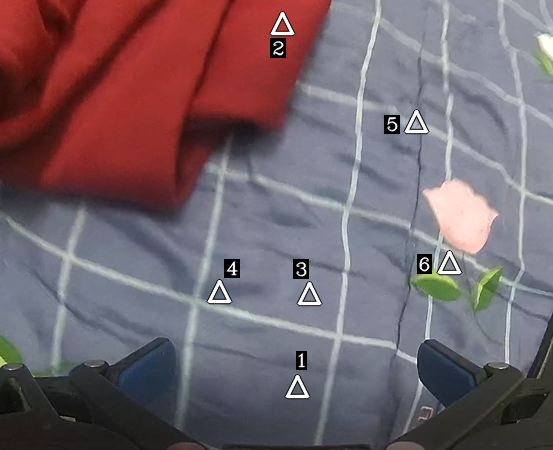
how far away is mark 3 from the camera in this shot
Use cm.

18.3 cm

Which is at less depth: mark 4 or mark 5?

mark 4

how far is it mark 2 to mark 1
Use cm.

18.6 cm

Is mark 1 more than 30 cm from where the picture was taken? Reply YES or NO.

NO

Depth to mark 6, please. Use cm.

20.0 cm

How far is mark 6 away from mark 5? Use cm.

8.9 cm

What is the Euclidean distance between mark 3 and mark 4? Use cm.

4.5 cm

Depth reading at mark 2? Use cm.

18.0 cm

